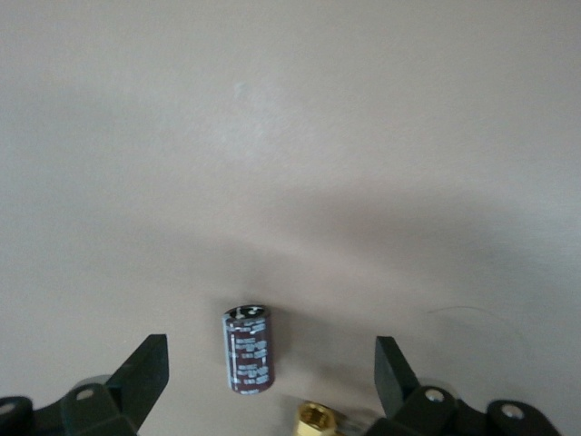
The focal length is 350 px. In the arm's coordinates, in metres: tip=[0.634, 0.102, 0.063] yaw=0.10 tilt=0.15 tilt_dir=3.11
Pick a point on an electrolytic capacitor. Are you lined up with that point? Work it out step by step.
Electrolytic capacitor: at (247, 322)
Spot straight below the gripper: (292, 310)
Error right in the image: about -0.023 m
Error up in the image: about 0.000 m
Image right, in the arm's axes = (cos(yaw), sin(yaw)) = (cos(0.10), sin(0.10)) = (0.995, 0.100)
Image up, in the arm's axes = (-sin(yaw), cos(yaw)) = (-0.100, 0.995)
Move = error right * image right + error up * image up = -0.023 * (0.995, 0.100) + 0.000 * (-0.100, 0.995) = (-0.023, -0.002) m
Goal = tip + move = (0.634, 0.102) + (-0.023, -0.002) = (0.611, 0.100) m
Length of the move = sqrt((-0.023)^2 + (-0.002)^2) = 0.023 m
Lined up (within 0.02 m)? 0.023 >= 0.02, so no
